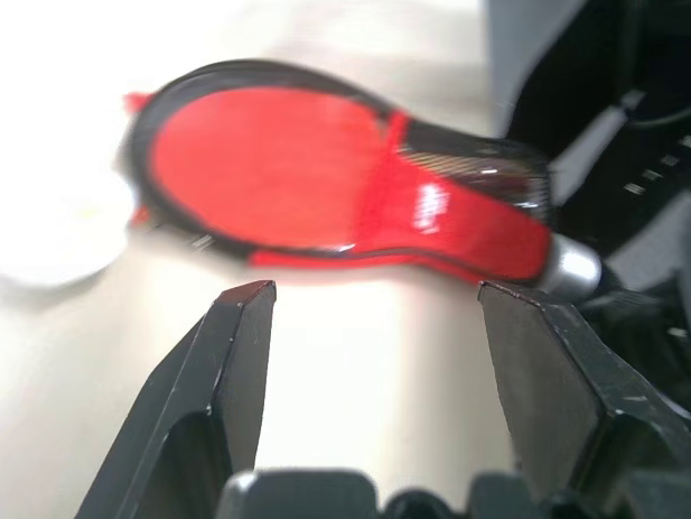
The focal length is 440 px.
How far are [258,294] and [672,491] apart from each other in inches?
2.70

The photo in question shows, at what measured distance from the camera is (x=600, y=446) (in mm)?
61

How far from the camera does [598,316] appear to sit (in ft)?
1.156

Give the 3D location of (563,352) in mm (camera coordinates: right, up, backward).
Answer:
(34, -15, -69)

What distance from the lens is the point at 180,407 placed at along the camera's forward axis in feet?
0.197

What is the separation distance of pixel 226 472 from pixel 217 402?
0.012 meters

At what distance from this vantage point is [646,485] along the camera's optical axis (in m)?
0.055

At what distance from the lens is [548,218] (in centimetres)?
27.1

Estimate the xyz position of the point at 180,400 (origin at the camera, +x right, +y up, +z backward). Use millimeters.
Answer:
(-23, -20, -61)

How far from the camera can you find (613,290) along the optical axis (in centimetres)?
39.8

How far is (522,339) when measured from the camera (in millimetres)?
83

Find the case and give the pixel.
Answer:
(276, 176)

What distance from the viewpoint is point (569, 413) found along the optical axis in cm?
6.7

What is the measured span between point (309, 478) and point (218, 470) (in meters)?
0.016
